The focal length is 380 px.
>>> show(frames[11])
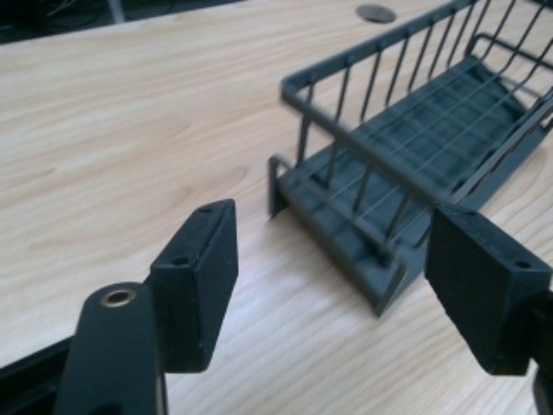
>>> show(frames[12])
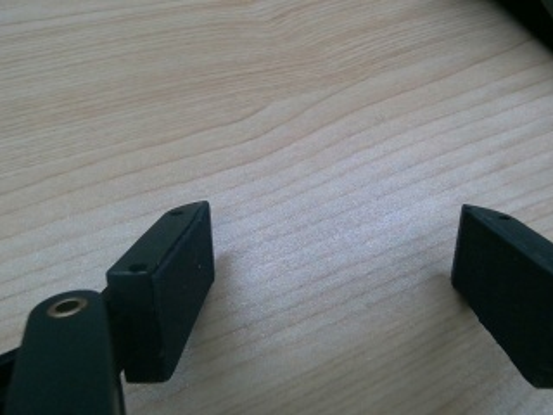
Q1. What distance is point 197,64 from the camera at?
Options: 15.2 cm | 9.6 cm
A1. 15.2 cm

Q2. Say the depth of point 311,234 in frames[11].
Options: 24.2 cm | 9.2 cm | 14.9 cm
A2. 24.2 cm

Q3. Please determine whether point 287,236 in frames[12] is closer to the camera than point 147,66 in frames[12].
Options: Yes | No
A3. Yes

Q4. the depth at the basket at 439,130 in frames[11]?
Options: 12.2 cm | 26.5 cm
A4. 26.5 cm

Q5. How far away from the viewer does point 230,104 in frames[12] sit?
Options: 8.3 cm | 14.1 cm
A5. 14.1 cm

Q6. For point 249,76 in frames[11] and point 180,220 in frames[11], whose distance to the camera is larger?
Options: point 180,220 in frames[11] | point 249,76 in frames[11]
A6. point 249,76 in frames[11]

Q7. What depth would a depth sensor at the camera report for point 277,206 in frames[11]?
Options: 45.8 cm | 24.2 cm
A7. 24.2 cm

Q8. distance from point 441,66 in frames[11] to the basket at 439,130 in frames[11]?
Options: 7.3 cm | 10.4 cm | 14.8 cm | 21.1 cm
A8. 14.8 cm

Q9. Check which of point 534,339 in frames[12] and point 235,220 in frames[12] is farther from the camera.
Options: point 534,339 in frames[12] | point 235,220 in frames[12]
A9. point 235,220 in frames[12]

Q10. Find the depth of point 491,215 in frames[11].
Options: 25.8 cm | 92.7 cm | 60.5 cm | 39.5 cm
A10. 25.8 cm

